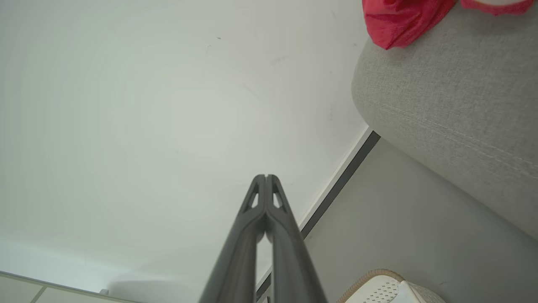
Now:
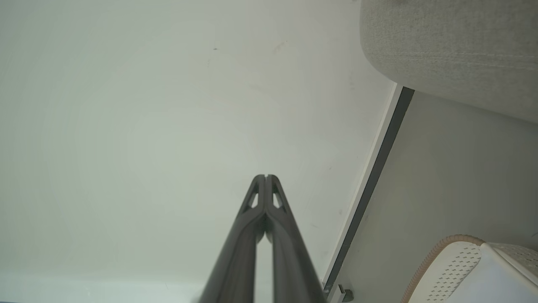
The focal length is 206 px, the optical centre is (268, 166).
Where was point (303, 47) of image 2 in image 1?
[300, 67]
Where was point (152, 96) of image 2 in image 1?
[137, 58]
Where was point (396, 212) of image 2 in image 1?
[338, 239]
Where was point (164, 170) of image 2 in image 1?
[124, 138]
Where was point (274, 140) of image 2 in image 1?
[248, 143]
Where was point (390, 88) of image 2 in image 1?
[361, 128]
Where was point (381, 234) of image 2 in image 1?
[319, 256]
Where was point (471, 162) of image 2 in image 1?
[408, 211]
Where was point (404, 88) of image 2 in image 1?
[373, 132]
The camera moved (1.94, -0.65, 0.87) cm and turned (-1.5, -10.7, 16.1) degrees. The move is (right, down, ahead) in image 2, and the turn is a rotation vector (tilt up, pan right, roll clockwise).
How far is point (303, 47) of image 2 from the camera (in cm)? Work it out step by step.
Same point in image 1: (300, 67)
Lens distortion: small
With the camera's turn undone = (300, 67) rotated by (1.5, 10.7, -16.1) degrees = (310, 46)
Disparity in x = 310 − 303 = 7 px, too small to triangulate
Depth ≈ 54.1 cm
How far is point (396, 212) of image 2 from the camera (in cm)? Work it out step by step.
Same point in image 1: (338, 239)
Lens distortion: small
With the camera's turn undone = (338, 239) rotated by (1.5, 10.7, -16.1) degrees = (402, 210)
Disparity in x = 402 − 396 = 6 px, too small to triangulate
Depth ≈ 67.1 cm
